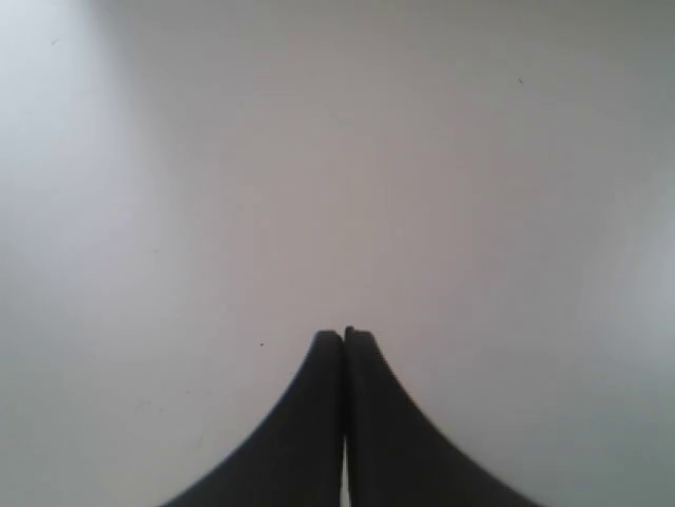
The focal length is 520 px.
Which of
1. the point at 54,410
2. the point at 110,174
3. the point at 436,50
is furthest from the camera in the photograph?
the point at 436,50

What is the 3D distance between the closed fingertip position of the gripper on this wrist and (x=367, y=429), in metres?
0.042

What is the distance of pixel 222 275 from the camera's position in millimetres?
272

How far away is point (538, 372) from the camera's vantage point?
23.6 centimetres

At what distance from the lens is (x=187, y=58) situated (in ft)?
1.348

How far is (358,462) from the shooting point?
2.94 inches

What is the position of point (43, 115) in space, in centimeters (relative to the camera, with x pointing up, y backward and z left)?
(7.9, -36.3, 20.2)

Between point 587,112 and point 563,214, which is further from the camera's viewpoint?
point 587,112

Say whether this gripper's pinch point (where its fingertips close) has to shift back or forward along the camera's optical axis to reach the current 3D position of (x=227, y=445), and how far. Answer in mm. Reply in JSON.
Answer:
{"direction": "forward", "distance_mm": 96}

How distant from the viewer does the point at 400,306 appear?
0.848 ft

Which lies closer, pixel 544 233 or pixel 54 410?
pixel 54 410

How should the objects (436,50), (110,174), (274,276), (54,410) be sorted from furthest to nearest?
(436,50), (110,174), (274,276), (54,410)

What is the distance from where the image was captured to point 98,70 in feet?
1.312

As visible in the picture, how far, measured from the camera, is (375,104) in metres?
0.371

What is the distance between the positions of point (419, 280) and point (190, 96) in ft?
0.724

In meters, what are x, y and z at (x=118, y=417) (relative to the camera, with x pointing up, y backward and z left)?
(-0.080, -0.224, 0.093)

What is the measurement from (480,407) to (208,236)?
166 mm

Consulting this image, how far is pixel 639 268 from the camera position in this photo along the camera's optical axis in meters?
0.275

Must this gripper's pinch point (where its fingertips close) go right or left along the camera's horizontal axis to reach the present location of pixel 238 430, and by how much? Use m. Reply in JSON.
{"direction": "left", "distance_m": 0.042}

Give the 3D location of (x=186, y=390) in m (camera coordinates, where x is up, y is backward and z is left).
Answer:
(-0.071, -0.232, 0.066)

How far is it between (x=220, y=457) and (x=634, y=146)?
1.010ft

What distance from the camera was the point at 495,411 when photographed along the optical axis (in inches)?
8.82

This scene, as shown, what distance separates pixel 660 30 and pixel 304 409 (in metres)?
0.480

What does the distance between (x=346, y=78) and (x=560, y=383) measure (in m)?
0.259

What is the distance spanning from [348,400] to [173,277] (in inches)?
7.90

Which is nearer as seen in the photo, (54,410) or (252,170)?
(54,410)

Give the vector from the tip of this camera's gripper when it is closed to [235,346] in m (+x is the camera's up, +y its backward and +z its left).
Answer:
(-0.023, -0.125, 0.049)
